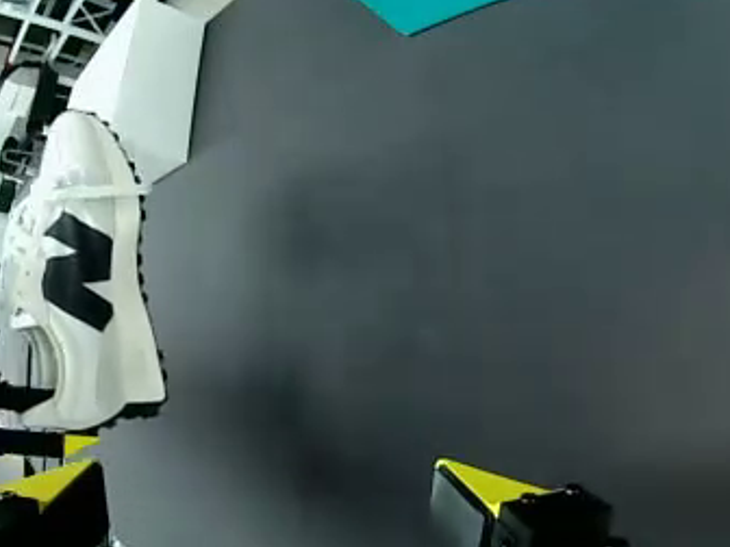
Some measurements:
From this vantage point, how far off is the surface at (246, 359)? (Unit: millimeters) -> 507 mm
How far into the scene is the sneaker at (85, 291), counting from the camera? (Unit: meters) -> 0.299 m
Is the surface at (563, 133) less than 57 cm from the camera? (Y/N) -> Y
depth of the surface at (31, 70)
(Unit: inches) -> 108.8 in
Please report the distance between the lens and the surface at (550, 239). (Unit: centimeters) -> 31.8 cm
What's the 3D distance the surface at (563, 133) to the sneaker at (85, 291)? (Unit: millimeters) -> 387 mm
